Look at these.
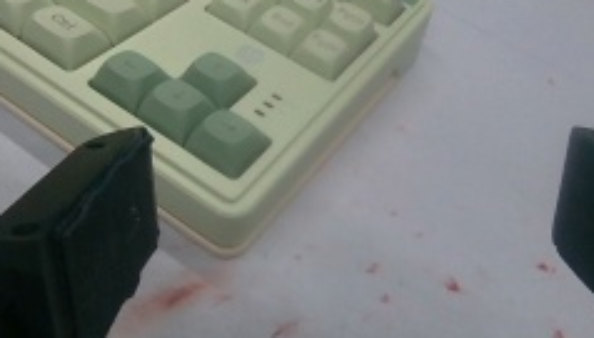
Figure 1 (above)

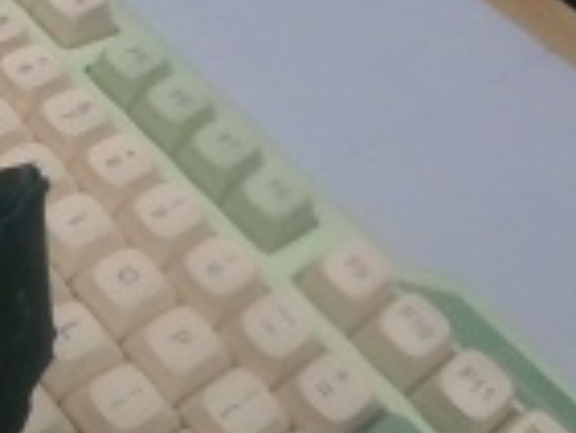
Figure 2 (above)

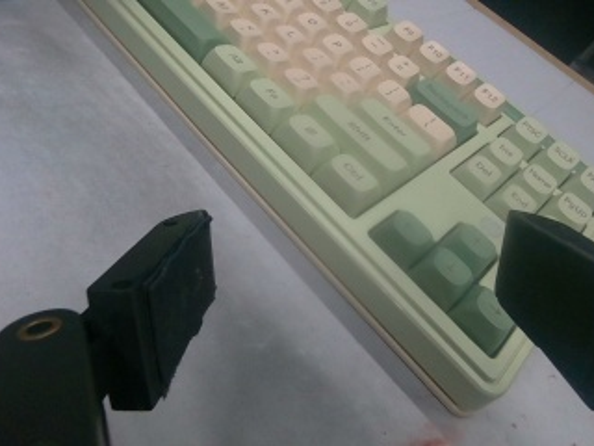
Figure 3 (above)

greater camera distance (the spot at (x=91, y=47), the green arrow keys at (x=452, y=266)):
The spot at (x=91, y=47).
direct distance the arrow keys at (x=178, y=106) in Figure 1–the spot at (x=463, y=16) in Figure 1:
20.6 cm.
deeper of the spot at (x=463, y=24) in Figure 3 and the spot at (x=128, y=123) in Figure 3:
The spot at (x=463, y=24) in Figure 3.
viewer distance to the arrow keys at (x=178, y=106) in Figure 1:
16.1 cm.
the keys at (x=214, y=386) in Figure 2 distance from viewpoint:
18.4 cm.
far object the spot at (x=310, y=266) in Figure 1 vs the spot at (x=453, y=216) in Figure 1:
The spot at (x=453, y=216) in Figure 1.
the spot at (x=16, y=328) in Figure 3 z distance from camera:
6.5 cm.
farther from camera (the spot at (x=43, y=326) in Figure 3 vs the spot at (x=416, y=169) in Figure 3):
The spot at (x=416, y=169) in Figure 3.
